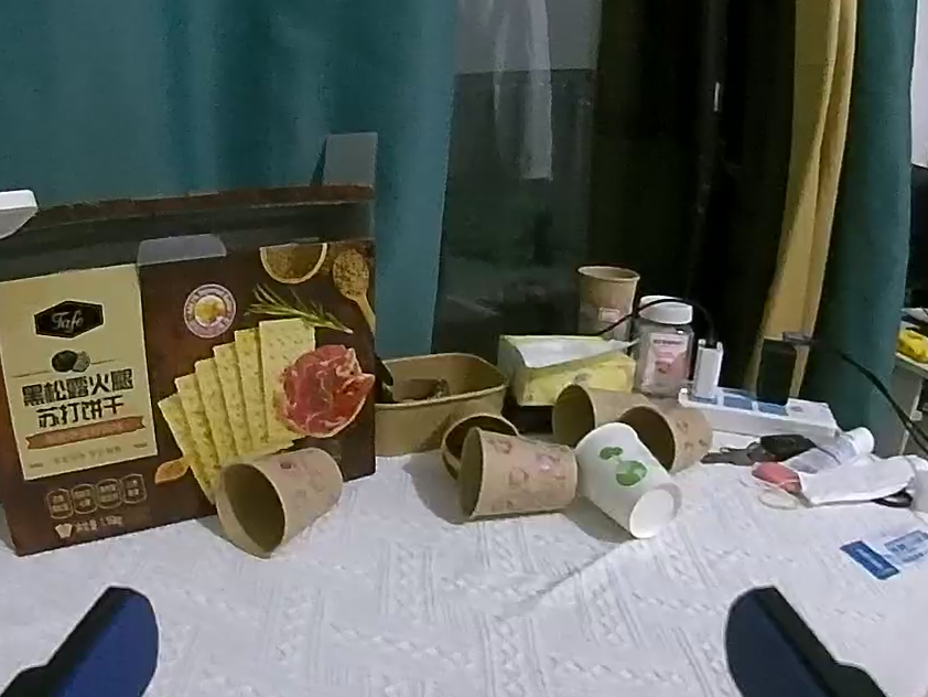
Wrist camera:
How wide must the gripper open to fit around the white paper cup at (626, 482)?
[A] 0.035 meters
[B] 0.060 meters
B

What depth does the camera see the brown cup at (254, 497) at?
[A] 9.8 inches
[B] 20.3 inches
B

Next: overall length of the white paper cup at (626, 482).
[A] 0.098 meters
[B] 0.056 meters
A

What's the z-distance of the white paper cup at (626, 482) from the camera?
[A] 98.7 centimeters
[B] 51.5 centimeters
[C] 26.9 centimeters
B

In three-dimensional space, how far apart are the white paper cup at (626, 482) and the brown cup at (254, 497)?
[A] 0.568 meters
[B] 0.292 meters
B

